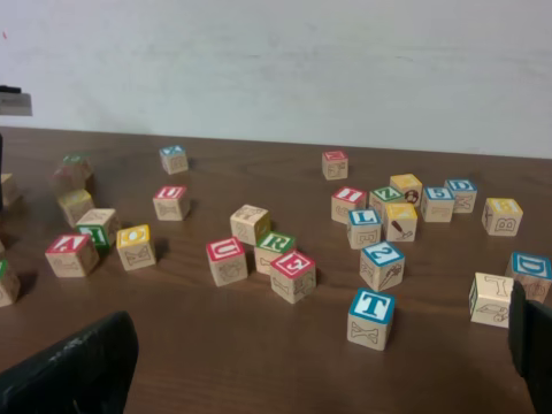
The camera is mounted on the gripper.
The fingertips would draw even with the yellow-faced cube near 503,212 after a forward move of 28.6 cm.
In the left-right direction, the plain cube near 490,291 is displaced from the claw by 13.7 cm right.
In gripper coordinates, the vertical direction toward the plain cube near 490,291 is down.
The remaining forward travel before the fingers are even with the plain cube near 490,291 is 17.0 cm.
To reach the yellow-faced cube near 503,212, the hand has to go right.
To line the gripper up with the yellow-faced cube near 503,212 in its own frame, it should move 19.5 cm right and 9.9 cm down.
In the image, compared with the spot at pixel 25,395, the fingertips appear higher.
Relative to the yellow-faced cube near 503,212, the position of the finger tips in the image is lower.
